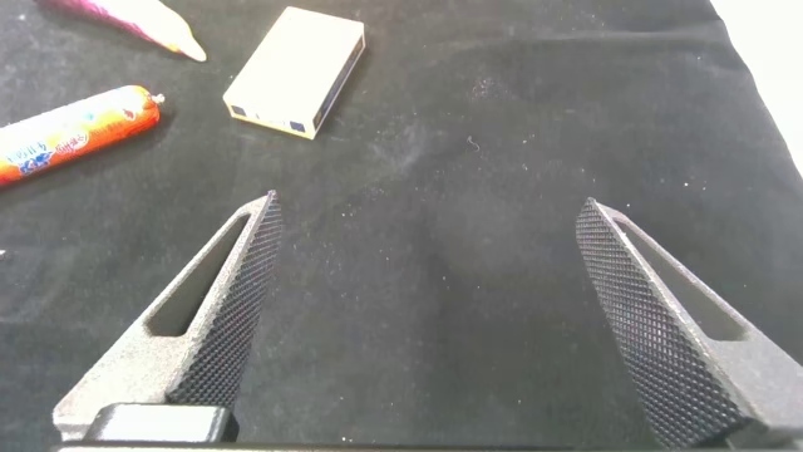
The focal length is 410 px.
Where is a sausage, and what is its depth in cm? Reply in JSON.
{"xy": [75, 132], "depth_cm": 24.7}
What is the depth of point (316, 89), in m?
0.258
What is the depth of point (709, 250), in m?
0.220
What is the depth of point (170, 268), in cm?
22.5
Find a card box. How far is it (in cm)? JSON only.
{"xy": [297, 72], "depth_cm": 26.2}
